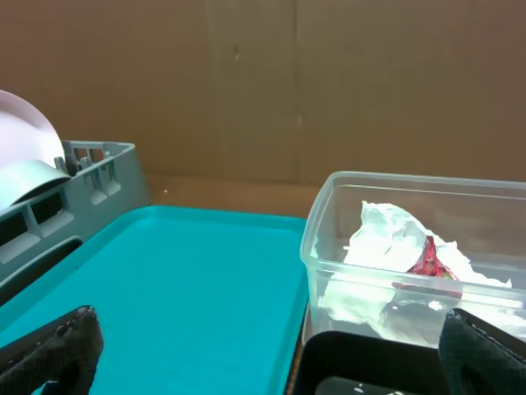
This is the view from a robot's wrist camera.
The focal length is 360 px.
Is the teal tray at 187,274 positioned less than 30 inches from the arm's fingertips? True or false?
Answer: True
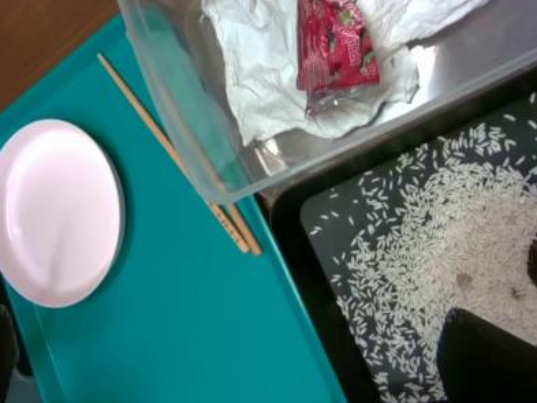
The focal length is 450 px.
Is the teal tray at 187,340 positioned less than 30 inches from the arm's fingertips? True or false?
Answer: True
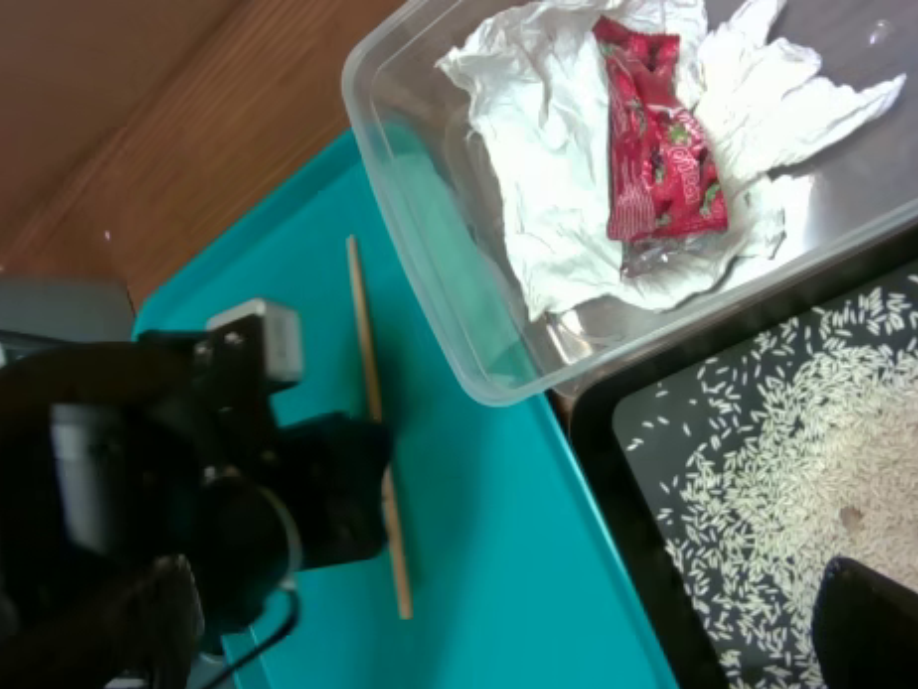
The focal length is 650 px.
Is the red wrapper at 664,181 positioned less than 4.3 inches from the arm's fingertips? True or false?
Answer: False
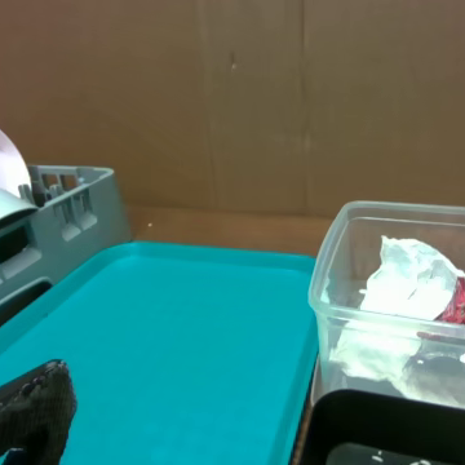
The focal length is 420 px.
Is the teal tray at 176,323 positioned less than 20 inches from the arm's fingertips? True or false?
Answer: True
